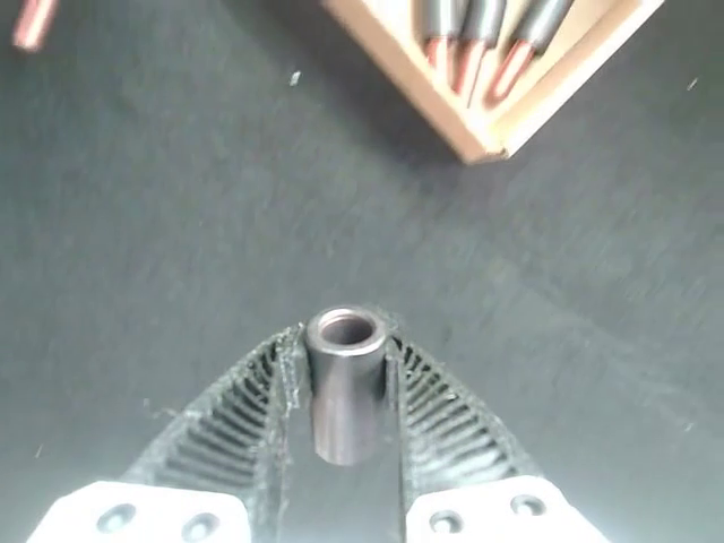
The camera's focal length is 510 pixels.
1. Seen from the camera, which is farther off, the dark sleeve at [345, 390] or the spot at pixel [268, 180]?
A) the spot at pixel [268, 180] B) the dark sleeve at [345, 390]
A)
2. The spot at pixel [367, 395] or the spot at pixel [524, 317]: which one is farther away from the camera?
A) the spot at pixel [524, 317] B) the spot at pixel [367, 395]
A)
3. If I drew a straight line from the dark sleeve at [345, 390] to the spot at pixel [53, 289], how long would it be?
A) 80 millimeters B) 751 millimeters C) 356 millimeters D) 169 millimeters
D)
